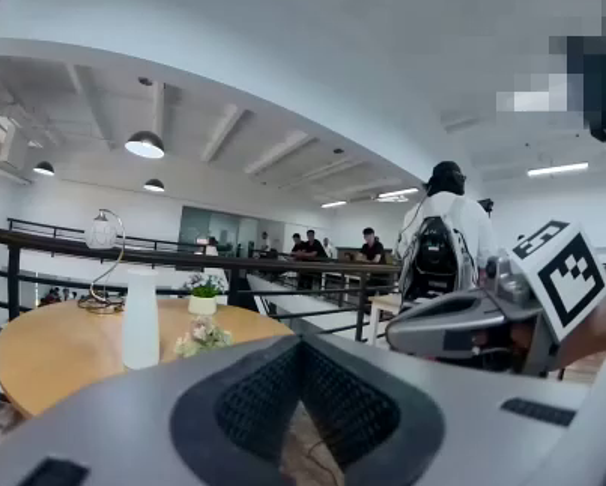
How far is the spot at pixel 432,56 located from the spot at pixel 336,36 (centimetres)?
About 121.6 cm apart.
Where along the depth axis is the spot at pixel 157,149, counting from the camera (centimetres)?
Around 223.9 cm.
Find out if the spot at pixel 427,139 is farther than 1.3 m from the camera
Yes.
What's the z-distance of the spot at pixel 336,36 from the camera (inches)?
About 71.2 in from the camera.
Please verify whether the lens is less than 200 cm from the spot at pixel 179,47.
Yes.
